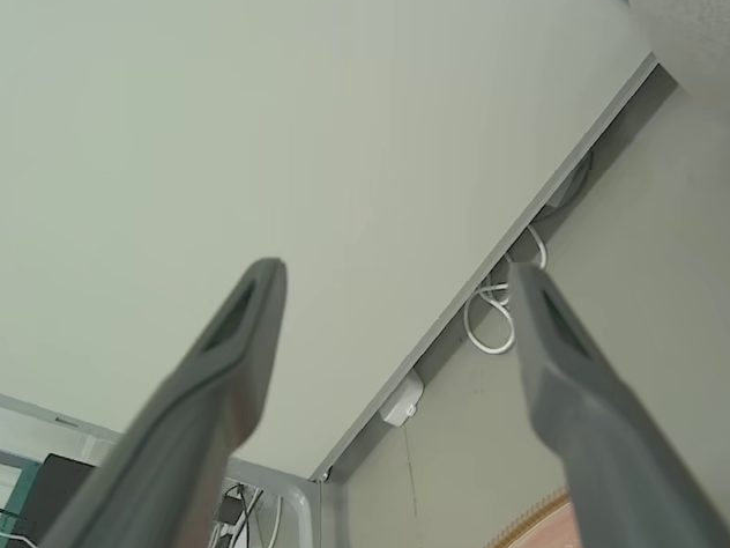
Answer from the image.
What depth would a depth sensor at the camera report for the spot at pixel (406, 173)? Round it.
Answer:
76 centimetres
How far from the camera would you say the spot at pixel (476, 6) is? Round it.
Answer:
65 centimetres
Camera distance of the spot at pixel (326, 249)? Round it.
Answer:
81 centimetres
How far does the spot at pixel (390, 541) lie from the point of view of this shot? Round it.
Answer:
90 centimetres
